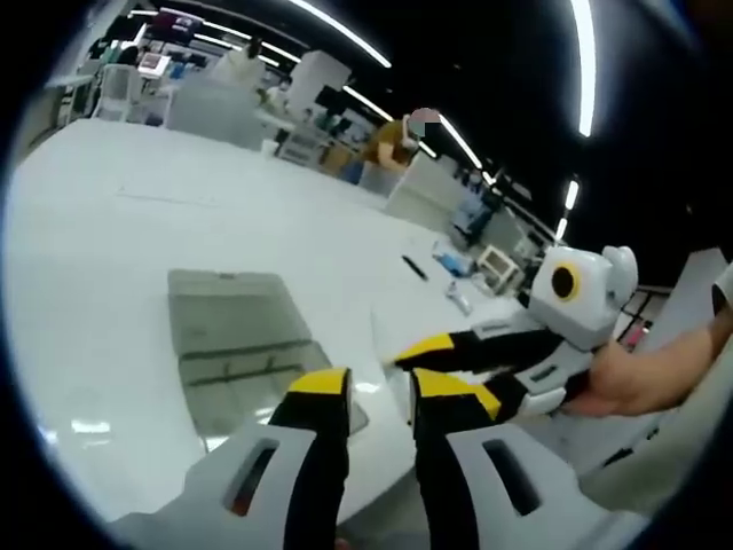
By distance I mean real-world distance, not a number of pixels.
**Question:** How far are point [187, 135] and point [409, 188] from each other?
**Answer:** approx. 1101 mm

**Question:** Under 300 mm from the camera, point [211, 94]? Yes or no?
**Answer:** no

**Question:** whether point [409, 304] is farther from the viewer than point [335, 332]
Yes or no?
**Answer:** yes

